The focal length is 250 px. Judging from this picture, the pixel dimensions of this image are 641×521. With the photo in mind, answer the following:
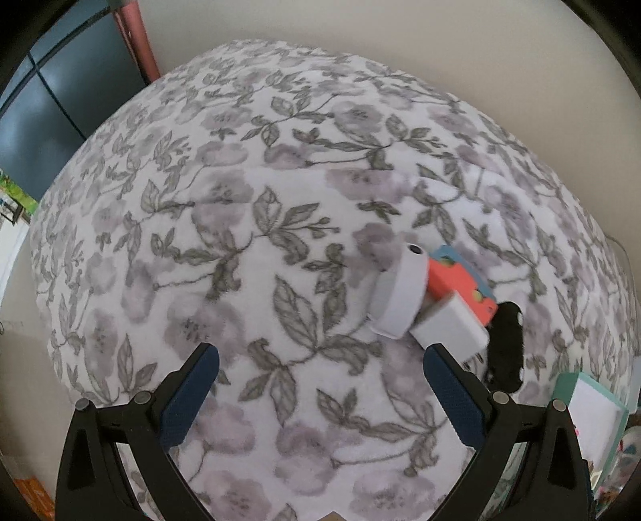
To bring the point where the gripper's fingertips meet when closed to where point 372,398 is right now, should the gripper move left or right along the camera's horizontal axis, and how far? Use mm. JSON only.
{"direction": "right", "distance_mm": 39}

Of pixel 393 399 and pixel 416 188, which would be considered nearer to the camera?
pixel 393 399

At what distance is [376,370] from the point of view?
0.166 metres

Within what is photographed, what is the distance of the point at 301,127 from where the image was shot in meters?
0.244

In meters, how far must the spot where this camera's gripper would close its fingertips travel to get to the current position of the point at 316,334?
0.045

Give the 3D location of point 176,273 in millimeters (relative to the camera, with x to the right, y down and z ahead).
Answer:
(-126, -2, 190)

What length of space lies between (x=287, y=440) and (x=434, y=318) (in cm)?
13.5

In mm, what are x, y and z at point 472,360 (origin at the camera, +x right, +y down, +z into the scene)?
(125, 70, 164)

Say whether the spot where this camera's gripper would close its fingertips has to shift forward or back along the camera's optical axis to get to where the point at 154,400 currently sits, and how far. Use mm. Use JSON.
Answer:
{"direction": "back", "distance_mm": 69}

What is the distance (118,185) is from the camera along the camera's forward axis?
0.232 meters

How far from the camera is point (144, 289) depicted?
0.186m

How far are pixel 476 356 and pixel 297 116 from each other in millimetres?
315

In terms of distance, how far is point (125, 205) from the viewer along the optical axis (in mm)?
218

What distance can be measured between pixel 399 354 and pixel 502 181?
0.767ft

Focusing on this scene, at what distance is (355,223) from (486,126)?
28.9 centimetres

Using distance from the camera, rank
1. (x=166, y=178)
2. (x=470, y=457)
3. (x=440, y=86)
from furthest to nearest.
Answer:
1. (x=440, y=86)
2. (x=166, y=178)
3. (x=470, y=457)

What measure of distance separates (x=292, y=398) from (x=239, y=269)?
0.353 ft

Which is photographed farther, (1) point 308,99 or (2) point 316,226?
(1) point 308,99

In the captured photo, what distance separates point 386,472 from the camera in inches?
5.46

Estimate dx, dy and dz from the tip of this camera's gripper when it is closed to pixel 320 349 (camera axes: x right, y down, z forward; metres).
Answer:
(0.001, 0.018, 0.041)

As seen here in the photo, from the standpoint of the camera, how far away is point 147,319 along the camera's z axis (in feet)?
0.580

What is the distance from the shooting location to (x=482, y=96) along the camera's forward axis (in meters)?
0.258

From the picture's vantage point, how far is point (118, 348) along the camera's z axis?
0.168 m

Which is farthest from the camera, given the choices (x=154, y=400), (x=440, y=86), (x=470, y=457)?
(x=440, y=86)

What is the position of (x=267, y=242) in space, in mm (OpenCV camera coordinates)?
(-43, -27, 197)

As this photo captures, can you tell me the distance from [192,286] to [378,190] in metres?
0.181

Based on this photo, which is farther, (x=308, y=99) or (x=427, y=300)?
(x=308, y=99)
